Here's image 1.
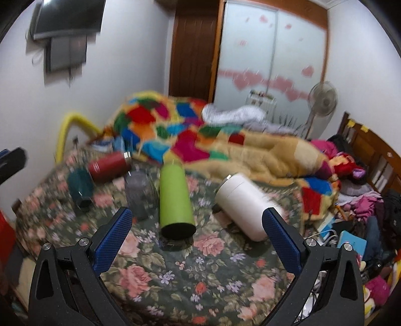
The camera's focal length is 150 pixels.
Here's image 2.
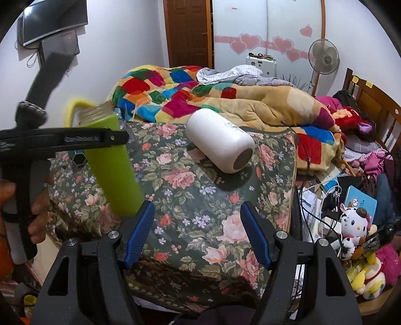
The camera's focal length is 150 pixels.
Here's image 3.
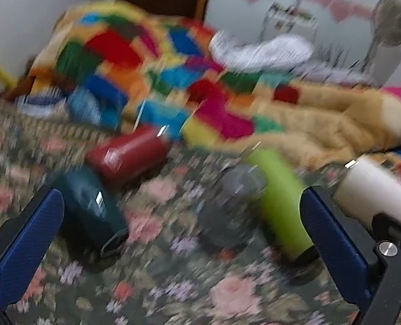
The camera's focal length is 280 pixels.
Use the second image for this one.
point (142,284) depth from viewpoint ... 11.3 inches
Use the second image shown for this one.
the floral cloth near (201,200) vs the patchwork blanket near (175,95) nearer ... The floral cloth
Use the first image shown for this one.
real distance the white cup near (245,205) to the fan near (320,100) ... 66.0 inches
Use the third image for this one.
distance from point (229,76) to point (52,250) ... 28.9 inches
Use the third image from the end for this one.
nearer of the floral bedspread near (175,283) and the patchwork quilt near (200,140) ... The floral bedspread
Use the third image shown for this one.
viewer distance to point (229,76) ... 33.8 inches
